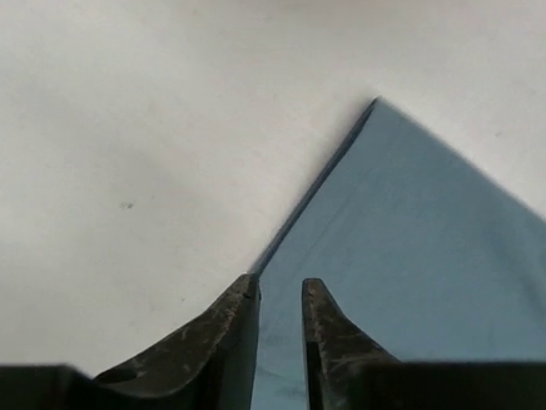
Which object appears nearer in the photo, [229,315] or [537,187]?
[229,315]

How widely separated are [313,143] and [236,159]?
45 mm

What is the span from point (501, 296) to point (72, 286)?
25.8 centimetres

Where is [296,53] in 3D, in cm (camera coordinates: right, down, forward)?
(1.3, -8.4, 27.8)

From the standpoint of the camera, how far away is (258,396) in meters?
0.298

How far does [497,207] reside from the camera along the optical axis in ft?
0.936

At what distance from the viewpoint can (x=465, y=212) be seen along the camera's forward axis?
0.286m

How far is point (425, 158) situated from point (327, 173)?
57 millimetres

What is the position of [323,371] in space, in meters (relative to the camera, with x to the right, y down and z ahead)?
(0.008, 0.026, 0.076)

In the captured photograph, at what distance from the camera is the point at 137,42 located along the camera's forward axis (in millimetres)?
278

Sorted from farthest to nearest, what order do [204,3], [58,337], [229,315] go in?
[58,337] → [204,3] → [229,315]

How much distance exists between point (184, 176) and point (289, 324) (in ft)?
0.350

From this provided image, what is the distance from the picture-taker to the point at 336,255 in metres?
0.289

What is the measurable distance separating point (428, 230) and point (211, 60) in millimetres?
158

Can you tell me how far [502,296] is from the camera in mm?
290

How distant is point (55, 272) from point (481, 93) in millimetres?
268

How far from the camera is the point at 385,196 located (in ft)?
0.937

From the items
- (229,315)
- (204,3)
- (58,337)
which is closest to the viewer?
(229,315)

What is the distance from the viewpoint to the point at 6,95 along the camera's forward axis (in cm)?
28.2

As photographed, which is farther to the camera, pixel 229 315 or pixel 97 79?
pixel 97 79

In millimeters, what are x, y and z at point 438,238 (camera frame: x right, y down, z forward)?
(99, 20, 288)

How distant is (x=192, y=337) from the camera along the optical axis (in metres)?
0.095
